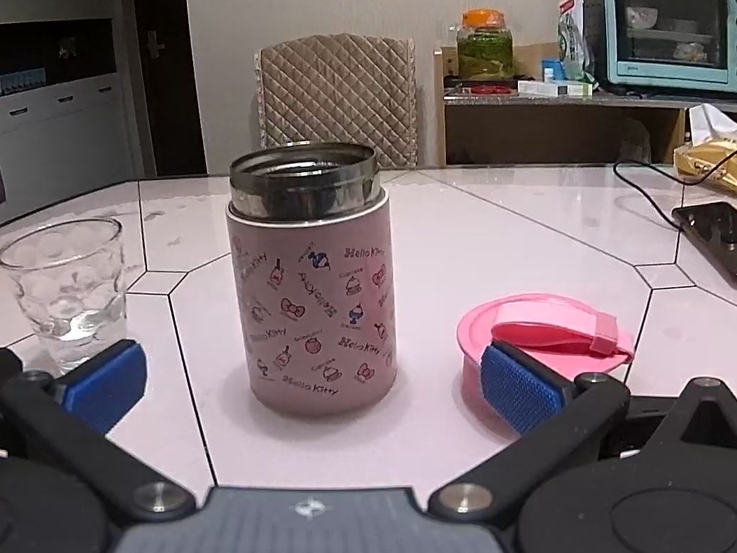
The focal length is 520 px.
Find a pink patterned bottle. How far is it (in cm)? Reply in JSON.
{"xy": [308, 210], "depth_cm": 22.5}
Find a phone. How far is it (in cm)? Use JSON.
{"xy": [728, 239], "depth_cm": 35.4}
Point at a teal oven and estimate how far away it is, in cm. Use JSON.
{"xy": [661, 30], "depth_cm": 94.7}
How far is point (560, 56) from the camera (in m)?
1.15
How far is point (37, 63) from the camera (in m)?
2.46
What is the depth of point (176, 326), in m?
0.36
